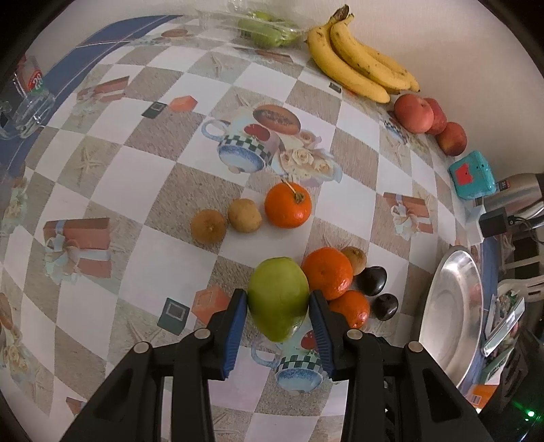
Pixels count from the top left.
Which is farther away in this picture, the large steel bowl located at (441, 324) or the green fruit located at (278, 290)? the large steel bowl
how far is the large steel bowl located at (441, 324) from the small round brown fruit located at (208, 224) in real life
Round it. 0.32 m
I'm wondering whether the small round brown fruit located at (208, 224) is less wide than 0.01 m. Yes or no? no
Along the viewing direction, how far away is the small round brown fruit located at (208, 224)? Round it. 0.14 m
